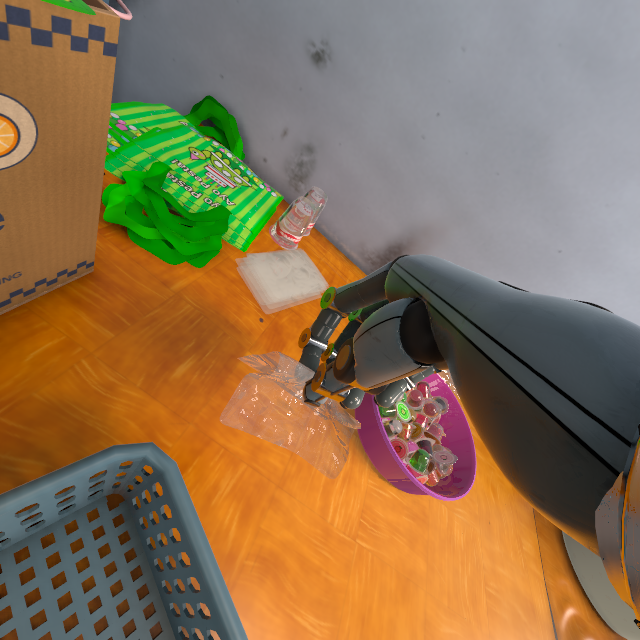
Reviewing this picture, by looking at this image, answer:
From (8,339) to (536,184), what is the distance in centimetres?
73.7

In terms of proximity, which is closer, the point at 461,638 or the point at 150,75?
the point at 461,638

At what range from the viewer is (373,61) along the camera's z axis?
0.474 m

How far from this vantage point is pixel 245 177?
584 millimetres

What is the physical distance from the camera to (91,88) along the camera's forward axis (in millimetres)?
183

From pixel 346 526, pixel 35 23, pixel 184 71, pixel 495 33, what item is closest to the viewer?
pixel 35 23

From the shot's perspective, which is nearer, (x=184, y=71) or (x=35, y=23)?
(x=35, y=23)

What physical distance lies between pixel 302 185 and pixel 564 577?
91.2 centimetres

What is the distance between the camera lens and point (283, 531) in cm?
29.5

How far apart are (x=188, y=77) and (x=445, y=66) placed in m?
0.493

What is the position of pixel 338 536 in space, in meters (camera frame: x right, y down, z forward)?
(0.021, 0.247, 0.325)

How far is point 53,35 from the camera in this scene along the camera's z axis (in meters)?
0.149

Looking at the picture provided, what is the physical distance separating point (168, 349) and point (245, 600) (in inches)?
9.80

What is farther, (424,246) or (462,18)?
(424,246)

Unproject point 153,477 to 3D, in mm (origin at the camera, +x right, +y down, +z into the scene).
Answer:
(-115, 109, 197)

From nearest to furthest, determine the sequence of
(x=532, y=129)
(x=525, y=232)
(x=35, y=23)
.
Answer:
(x=35, y=23), (x=532, y=129), (x=525, y=232)

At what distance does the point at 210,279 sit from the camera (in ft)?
1.353

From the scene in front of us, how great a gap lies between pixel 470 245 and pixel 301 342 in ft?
1.731

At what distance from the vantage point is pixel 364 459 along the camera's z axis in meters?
0.403

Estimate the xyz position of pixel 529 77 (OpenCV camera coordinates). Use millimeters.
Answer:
(313, -363, 427)

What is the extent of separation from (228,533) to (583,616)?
674mm

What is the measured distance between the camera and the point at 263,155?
61.9 centimetres

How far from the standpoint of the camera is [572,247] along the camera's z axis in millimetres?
530
